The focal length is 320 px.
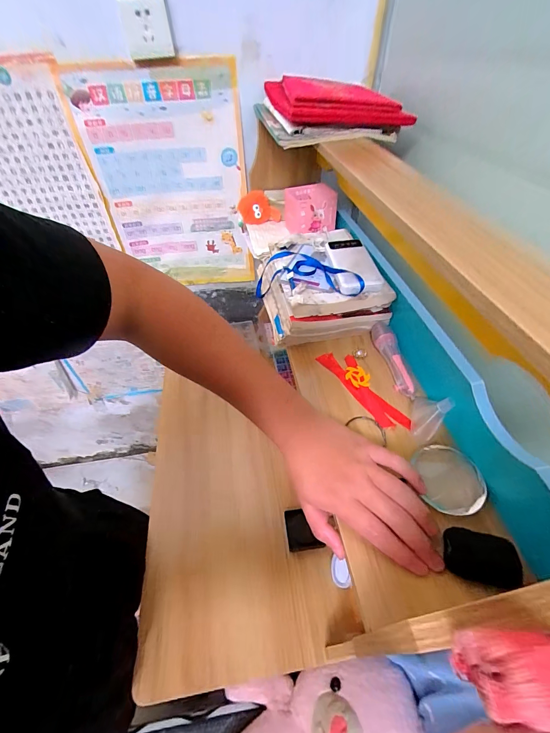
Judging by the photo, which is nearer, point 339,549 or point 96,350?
point 339,549

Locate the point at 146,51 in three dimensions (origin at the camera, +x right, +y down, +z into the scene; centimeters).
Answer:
(-24.2, -59.5, 59.7)

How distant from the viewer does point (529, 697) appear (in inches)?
4.29

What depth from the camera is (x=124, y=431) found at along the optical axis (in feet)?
4.585

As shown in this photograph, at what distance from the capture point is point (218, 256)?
90.4 centimetres

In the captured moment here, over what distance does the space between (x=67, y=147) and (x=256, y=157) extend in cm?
41.2

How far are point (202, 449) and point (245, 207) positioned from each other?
0.685 meters

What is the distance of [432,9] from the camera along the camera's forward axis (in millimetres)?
649

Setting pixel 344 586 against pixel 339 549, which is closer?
pixel 339 549

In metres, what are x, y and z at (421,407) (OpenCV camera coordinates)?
(0.189, 0.053, 0.409)

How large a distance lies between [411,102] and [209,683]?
1294 millimetres

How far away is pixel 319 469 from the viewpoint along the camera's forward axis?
1.135ft

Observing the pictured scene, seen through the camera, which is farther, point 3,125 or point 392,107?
point 3,125

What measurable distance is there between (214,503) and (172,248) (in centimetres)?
74.1

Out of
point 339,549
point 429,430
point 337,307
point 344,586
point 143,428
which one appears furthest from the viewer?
point 143,428

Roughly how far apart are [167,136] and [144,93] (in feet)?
0.262

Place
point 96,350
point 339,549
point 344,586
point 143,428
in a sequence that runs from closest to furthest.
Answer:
point 339,549 < point 344,586 < point 96,350 < point 143,428

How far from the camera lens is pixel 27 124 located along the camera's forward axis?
2.078 ft

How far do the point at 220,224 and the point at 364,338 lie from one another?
540 millimetres

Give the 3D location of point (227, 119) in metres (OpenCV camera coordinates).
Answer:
(-0.106, -0.547, 0.700)

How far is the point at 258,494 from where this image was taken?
2.892 feet

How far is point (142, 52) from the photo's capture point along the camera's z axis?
1.985 feet

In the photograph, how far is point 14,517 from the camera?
249mm
